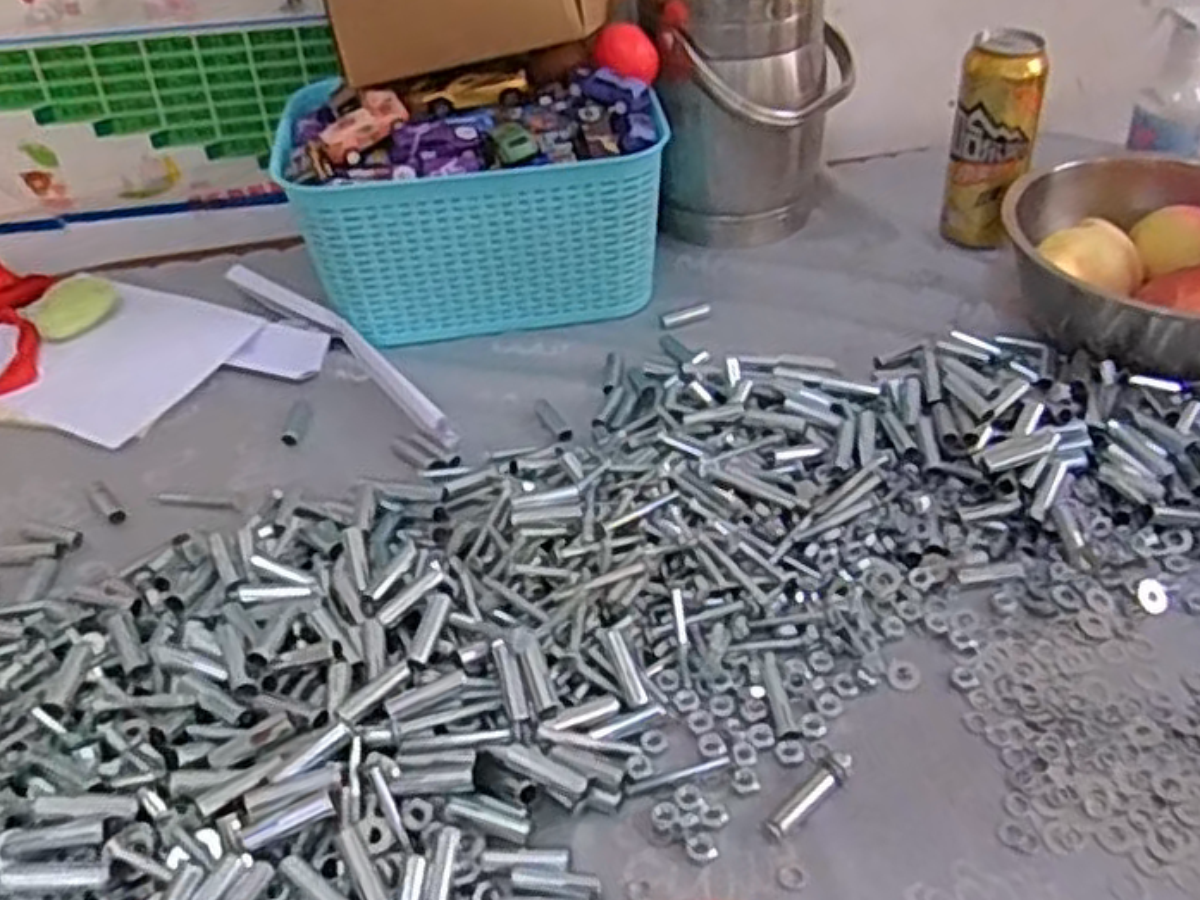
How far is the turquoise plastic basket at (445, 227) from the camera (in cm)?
81.9
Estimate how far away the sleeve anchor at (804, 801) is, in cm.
49.5
